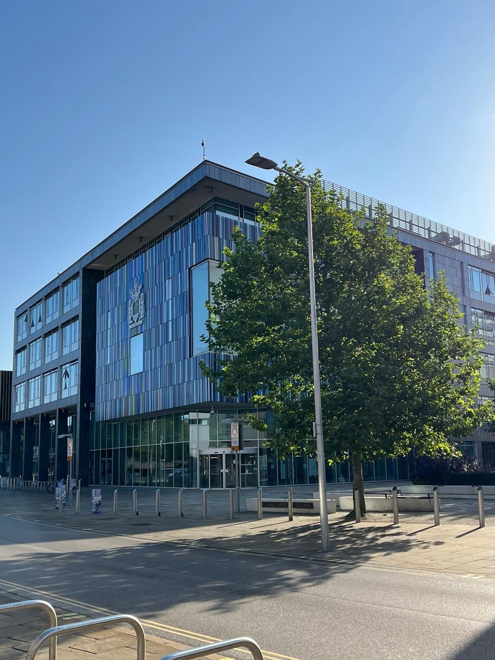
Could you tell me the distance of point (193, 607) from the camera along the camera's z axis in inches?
340

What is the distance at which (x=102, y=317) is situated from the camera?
53.9 m

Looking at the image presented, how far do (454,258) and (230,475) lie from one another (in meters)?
29.0

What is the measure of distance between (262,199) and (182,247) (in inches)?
243

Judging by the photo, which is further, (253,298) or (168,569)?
(253,298)

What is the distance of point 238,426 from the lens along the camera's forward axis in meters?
23.2

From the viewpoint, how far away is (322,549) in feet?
46.5

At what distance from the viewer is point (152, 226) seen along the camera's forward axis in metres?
45.4

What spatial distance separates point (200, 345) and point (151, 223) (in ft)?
35.4

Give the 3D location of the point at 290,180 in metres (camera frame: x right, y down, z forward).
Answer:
(1.41, -4.94, 20.91)

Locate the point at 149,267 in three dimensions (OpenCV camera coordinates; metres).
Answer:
(-7.13, -4.57, 46.34)

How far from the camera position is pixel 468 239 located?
59656 mm

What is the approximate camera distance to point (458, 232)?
192ft

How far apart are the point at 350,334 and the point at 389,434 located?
3.08m

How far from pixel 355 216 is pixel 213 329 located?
607 centimetres

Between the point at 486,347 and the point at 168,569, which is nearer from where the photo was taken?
the point at 168,569

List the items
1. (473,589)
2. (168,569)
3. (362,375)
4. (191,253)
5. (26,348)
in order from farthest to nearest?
1. (26,348)
2. (191,253)
3. (362,375)
4. (168,569)
5. (473,589)

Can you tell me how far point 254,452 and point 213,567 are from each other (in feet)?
96.5

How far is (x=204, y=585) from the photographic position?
10.2m

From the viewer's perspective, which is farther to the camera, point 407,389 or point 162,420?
point 162,420

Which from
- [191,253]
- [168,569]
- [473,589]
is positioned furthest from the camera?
[191,253]

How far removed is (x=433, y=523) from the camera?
61.9 feet

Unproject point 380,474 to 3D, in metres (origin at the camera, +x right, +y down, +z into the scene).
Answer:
(10.46, 11.29, 49.72)
